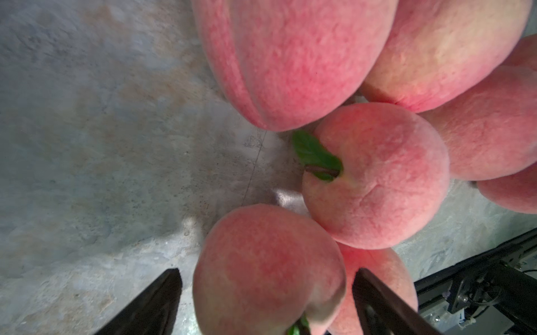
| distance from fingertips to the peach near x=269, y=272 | 0.9 in |
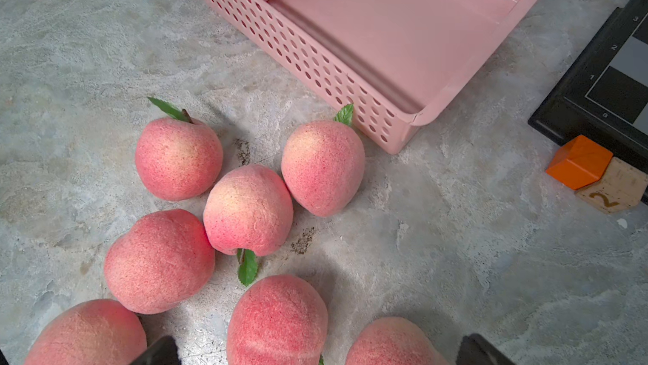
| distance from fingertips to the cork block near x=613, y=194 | 11.5 in |
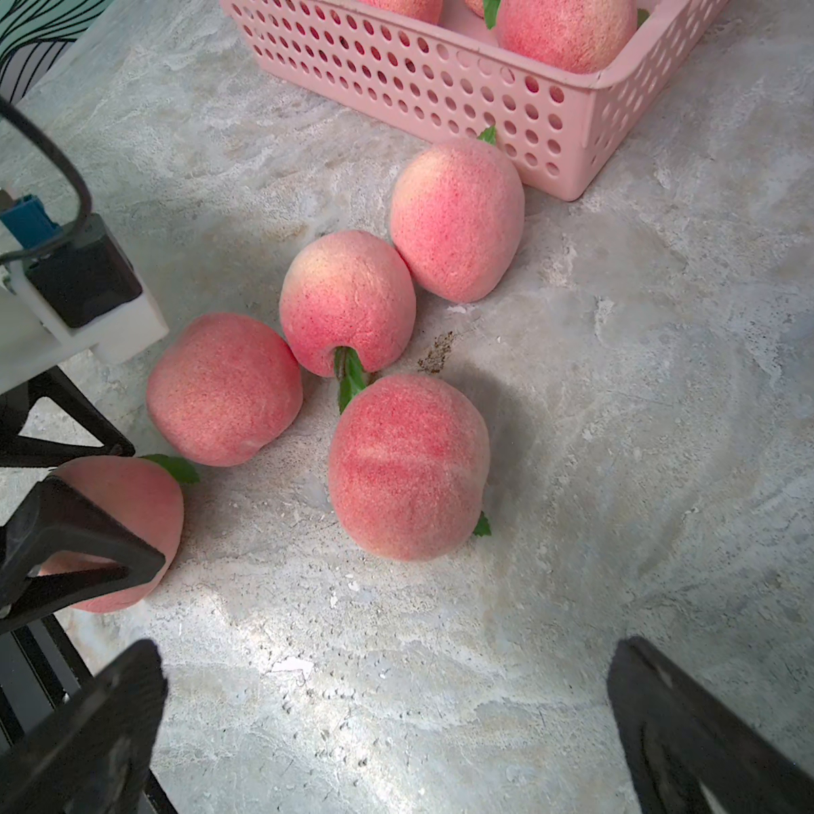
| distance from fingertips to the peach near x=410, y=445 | 3.7 in |
